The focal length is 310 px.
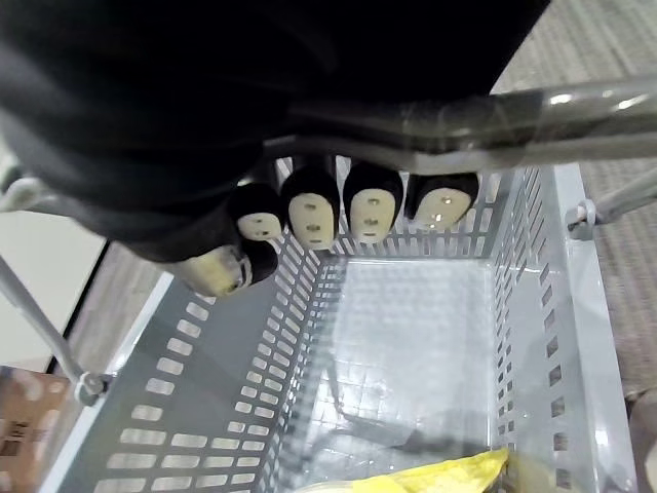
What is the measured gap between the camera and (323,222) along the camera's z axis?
0.092m

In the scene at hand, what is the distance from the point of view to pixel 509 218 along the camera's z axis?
0.875 feet

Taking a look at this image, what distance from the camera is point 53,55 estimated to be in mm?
39

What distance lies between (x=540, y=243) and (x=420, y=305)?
179mm

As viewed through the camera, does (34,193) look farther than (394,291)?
No

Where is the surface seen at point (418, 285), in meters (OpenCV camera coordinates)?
(0.117, 0.032, 0.370)

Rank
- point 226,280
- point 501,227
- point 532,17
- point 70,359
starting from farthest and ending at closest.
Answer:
point 501,227 → point 70,359 → point 226,280 → point 532,17

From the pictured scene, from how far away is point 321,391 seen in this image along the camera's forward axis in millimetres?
336

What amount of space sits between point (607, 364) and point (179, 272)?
149 mm

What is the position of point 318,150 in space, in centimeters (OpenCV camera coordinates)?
(0.0, -2.3, 6.7)

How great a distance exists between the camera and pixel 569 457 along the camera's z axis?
129 millimetres

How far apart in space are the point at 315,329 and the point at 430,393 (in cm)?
13.9

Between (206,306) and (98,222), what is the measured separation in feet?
0.596

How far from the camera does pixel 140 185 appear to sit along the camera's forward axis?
5.4 centimetres

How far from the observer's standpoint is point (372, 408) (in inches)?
12.40

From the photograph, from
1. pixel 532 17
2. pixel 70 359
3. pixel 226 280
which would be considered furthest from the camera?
pixel 70 359

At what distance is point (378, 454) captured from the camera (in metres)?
0.290

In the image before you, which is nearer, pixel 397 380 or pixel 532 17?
pixel 532 17

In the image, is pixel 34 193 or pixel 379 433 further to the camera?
pixel 379 433

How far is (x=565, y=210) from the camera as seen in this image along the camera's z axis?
0.146 meters

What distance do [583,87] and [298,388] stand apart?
13.62 inches

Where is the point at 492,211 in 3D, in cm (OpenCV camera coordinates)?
(16.2, -4.4, 29.2)

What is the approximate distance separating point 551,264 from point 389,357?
0.207 m
